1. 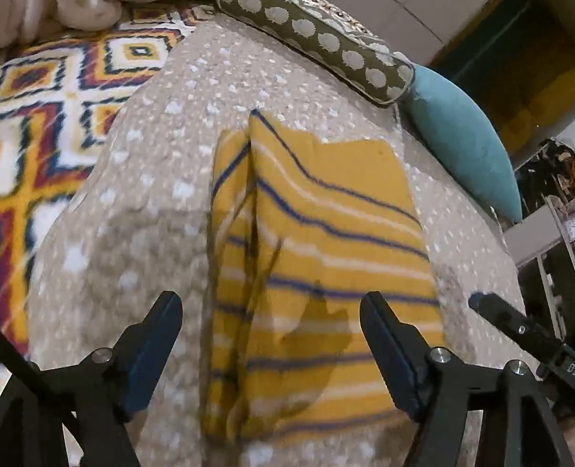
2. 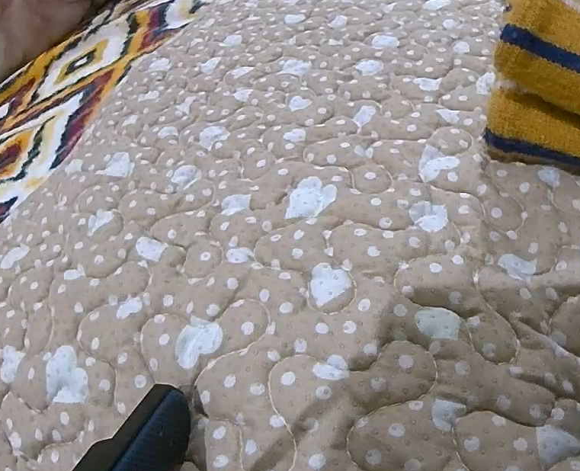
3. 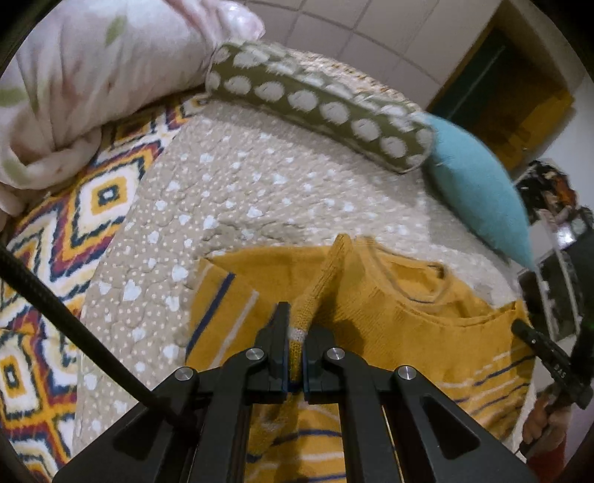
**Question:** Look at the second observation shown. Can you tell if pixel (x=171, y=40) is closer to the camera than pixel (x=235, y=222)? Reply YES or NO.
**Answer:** NO

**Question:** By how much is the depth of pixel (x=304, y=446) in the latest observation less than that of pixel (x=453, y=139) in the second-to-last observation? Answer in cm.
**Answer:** 5.5 centimetres

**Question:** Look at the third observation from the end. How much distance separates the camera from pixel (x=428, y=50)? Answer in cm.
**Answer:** roughly 172.4 centimetres

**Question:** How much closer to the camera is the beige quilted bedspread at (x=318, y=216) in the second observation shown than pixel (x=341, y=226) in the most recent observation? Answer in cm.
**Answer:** 11.6 centimetres

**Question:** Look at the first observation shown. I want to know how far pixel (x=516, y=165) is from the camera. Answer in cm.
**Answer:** roughly 200.9 centimetres

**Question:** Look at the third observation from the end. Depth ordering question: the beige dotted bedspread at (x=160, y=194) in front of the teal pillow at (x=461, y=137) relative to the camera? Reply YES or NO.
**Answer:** YES

